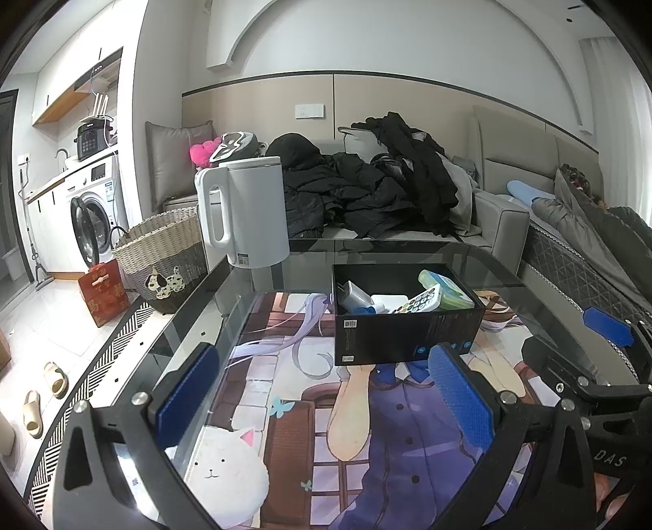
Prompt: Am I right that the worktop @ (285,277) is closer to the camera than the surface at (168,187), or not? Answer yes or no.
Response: yes

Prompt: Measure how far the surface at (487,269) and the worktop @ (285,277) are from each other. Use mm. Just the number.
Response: 450

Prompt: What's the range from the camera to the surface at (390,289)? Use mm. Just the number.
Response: 354

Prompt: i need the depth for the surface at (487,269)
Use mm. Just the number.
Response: 486

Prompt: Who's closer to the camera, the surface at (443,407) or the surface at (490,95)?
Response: surface at (443,407)

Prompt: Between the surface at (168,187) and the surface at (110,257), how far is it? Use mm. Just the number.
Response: 505

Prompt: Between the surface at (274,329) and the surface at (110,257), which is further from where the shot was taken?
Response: surface at (110,257)

